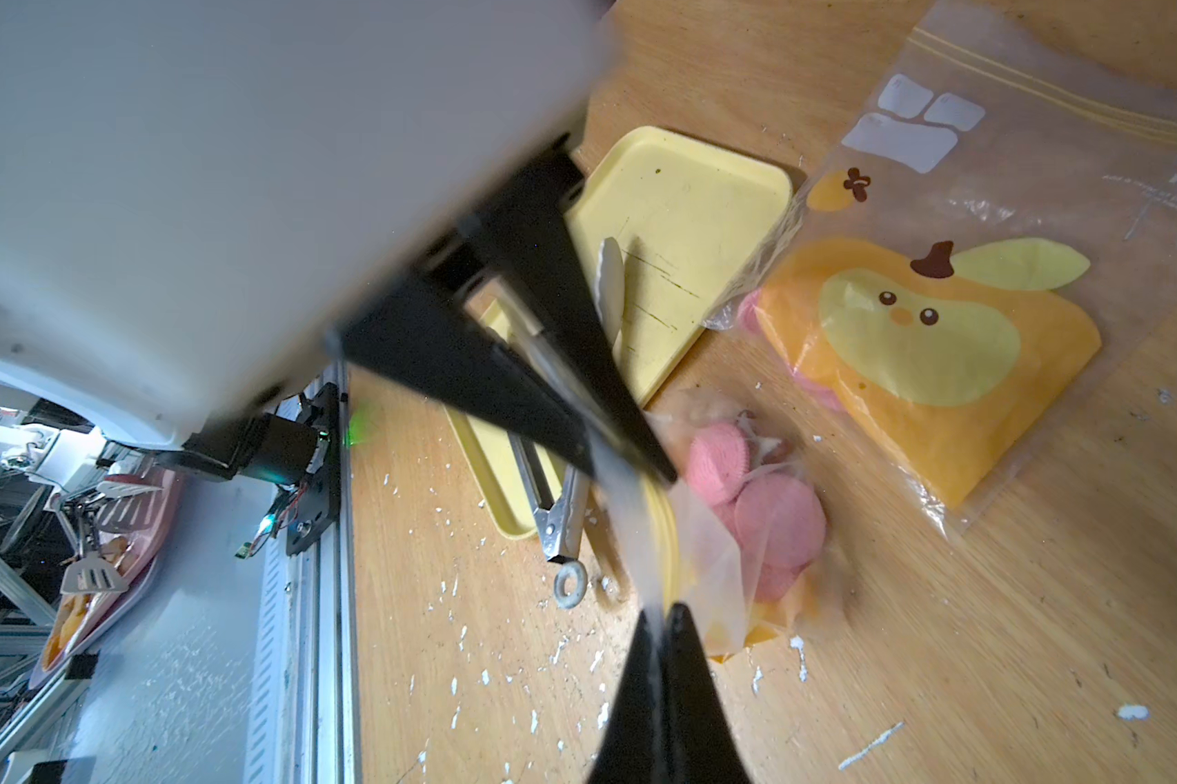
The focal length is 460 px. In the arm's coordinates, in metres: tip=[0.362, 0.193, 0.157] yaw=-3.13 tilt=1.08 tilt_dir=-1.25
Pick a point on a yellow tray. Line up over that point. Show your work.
Yellow tray: pixel (686, 193)
Spot straight below the gripper: (819, 648)
Offset right in the image ~ -0.054 m
Offset up in the image ~ 0.299 m
Image right, in the arm's axes = (cos(yaw), sin(yaw)) = (cos(-3.13), sin(-3.13)) = (-1.000, -0.012)
Image up, in the arm's axes = (-sin(yaw), cos(yaw)) = (0.012, -1.000)
Move = offset right * image right + offset up * image up = -0.054 * (-1.000, -0.012) + 0.299 * (0.012, -1.000) = (0.058, -0.298) m
Target = tip + move = (0.362, 0.193) + (0.058, -0.298) = (0.420, -0.105) m
Length of the move = sqrt(0.058**2 + (-0.298)**2) = 0.304 m
Lined up to begin with (within 0.02 m)? 0.304 >= 0.02, so no
